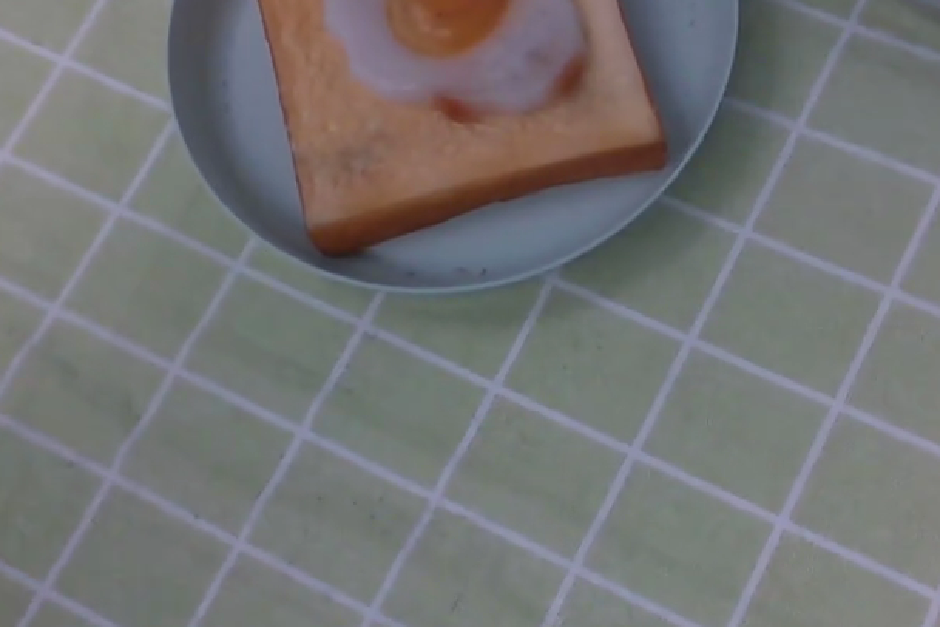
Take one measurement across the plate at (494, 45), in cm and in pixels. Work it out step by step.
Actual size ≈ 18.6 cm
Endpoints: (169, 45), (733, 45)
Apparent size = 733 - 169 = 564 px
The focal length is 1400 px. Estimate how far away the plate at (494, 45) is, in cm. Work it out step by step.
Depth = focal length × actual size / apparent size = 1400 × 18.6 / 564 = 46.2 cm
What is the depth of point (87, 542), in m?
0.437
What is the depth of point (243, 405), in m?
0.443
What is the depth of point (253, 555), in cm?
42.8
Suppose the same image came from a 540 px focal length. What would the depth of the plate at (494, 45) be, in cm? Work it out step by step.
Depth = focal length × actual size / apparent size = 540 × 18.6 / 564 = 17.8 cm
